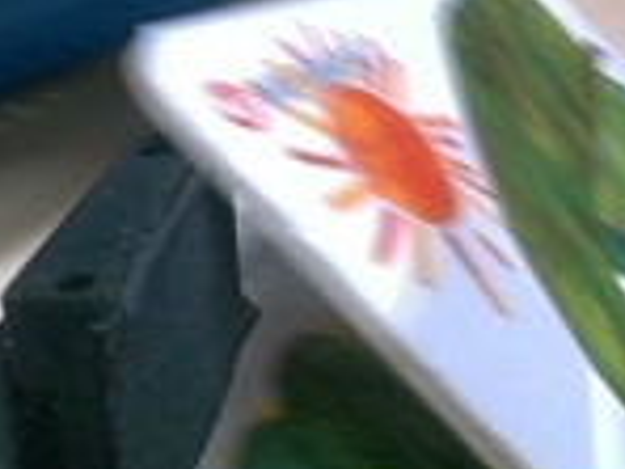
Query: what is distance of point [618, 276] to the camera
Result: 143mm
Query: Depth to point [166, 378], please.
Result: 80mm
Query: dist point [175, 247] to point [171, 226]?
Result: 2mm
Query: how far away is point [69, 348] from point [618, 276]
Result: 98mm
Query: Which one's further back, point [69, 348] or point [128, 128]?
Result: point [128, 128]
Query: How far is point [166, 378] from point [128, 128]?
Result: 104mm
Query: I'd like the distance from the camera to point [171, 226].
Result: 80mm
